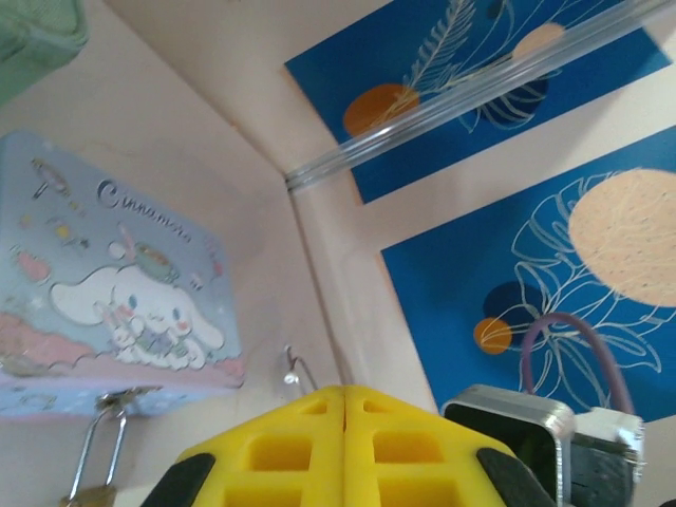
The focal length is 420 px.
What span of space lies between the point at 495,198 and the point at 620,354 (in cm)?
33.1

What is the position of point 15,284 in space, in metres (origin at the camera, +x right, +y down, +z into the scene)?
(-0.137, 0.013, 0.174)

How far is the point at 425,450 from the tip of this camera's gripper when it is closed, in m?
0.026

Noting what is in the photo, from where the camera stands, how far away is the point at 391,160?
0.893 metres

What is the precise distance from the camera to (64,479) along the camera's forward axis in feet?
0.761

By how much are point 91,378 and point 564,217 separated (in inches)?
29.71

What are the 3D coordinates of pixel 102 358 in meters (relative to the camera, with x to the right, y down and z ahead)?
(-0.114, 0.051, 0.199)

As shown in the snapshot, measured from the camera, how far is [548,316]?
2.252 feet

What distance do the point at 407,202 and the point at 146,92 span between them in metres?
0.521

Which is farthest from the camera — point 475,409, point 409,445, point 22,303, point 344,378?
point 344,378

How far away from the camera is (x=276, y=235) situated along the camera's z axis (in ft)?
2.281

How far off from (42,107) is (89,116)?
4.9 cm

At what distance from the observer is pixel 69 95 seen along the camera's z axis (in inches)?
14.30

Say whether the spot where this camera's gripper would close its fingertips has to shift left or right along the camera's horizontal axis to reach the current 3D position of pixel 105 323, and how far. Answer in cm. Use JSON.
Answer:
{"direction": "left", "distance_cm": 12.0}

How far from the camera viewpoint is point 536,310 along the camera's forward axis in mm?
699

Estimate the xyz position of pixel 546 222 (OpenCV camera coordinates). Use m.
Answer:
(0.371, -0.055, 0.738)

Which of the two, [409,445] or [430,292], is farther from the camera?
[430,292]

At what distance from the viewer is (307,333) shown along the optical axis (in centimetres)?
65.0

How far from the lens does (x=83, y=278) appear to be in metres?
0.207

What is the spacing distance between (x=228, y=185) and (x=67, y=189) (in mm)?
386

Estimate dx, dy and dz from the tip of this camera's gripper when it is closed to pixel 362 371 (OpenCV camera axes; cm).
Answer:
(4.3, 18.4, 67.6)

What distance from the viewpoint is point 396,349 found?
762 millimetres

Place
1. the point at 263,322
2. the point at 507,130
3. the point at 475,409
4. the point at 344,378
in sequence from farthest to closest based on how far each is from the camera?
the point at 507,130, the point at 344,378, the point at 263,322, the point at 475,409

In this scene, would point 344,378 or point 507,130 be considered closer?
point 344,378

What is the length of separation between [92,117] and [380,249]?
0.564m

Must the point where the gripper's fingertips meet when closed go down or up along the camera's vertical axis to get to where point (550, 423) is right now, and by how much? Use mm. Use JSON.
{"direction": "down", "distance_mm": 21}

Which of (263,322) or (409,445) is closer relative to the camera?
(409,445)
